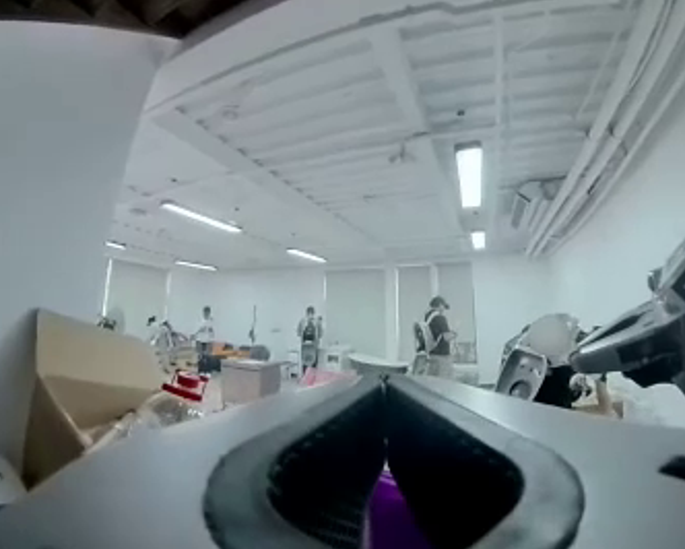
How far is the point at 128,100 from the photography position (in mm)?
1152

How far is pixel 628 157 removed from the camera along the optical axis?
1.517m

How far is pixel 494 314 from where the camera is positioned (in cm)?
430.8

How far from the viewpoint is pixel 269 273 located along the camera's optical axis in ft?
17.027

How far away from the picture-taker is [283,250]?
4771 mm

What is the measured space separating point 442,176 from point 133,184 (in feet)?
11.339

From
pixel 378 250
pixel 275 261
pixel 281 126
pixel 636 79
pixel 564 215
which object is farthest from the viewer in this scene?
pixel 275 261

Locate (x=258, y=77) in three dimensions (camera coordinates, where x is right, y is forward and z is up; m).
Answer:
(-0.544, 1.664, 1.188)

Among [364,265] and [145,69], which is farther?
[364,265]

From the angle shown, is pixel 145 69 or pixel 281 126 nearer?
pixel 145 69

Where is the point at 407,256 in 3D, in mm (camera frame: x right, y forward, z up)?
(976, 4623, 254)

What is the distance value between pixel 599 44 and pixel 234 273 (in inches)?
216.71

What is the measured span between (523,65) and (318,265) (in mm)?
4086

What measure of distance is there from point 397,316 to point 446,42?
3.985 m

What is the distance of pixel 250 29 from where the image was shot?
1.069 meters

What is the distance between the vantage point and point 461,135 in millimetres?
1876

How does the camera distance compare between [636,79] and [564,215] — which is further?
[564,215]

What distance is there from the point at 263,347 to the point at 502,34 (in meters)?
5.107

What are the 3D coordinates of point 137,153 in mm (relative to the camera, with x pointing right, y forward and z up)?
(-1979, 2578, 1073)

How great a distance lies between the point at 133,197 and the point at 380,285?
3649mm

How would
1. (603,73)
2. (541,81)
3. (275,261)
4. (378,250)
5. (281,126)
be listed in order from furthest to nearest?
(275,261) > (378,250) > (281,126) > (541,81) > (603,73)

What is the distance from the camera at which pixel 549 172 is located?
2562 mm

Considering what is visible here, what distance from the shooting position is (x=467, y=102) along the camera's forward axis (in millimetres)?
1767
